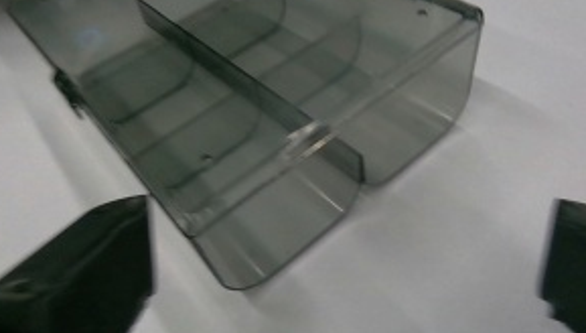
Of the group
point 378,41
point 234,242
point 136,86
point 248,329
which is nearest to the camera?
point 248,329

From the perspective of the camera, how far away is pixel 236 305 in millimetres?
148

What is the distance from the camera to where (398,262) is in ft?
0.485

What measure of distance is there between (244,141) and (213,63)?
4.2cm

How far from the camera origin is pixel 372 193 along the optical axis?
0.168m

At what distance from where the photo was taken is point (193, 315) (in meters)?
0.148

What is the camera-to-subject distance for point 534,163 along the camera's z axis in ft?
0.542

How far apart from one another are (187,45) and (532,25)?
0.570ft

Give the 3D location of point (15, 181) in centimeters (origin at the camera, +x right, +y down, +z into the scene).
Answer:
(-13.1, 0.7, 20.9)

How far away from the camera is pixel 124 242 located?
0.240 feet

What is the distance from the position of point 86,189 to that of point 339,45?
0.133 metres

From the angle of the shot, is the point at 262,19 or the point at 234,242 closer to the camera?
the point at 234,242

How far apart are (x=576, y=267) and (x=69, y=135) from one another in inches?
8.77

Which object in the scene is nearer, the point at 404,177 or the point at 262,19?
the point at 404,177

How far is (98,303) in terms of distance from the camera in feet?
0.212

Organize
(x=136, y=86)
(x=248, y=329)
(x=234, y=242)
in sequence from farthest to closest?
(x=136, y=86) > (x=234, y=242) > (x=248, y=329)

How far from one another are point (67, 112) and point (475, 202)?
207 millimetres

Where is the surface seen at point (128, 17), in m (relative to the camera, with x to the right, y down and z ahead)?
(-0.093, -0.085, 0.254)

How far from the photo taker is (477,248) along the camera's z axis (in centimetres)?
14.6

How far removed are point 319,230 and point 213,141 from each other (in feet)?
0.225

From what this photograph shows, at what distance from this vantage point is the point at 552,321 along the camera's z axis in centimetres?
12.7

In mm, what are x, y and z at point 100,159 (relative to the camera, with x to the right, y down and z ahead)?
(-90, -3, 208)
